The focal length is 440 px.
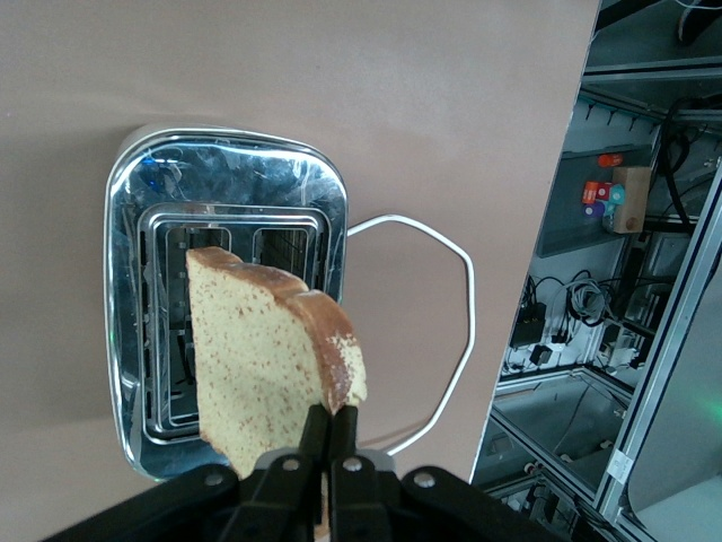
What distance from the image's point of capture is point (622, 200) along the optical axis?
1.633 metres

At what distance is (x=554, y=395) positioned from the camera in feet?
7.111

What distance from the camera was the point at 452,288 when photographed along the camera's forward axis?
0.622m

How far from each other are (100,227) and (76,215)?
0.071 ft

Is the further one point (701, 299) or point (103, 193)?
point (701, 299)

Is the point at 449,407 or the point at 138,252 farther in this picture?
the point at 449,407

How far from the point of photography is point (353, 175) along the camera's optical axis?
49.7 centimetres

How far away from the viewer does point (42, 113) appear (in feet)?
1.159

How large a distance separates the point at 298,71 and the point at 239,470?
1.215 feet

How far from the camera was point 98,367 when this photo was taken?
436 millimetres

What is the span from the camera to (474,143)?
1.835 ft

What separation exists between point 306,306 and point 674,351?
1.183 m

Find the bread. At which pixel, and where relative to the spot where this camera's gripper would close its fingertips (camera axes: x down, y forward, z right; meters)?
(265, 355), offset (-0.026, 0.013, -0.029)

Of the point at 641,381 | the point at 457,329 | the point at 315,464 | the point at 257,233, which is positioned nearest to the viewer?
the point at 315,464

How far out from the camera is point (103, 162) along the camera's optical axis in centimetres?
38.3

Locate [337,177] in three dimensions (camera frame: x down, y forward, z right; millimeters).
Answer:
(-65, 298, -18)

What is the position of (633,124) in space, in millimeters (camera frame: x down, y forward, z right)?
(-577, 1685, 1050)

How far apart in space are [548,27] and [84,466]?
29.67 inches
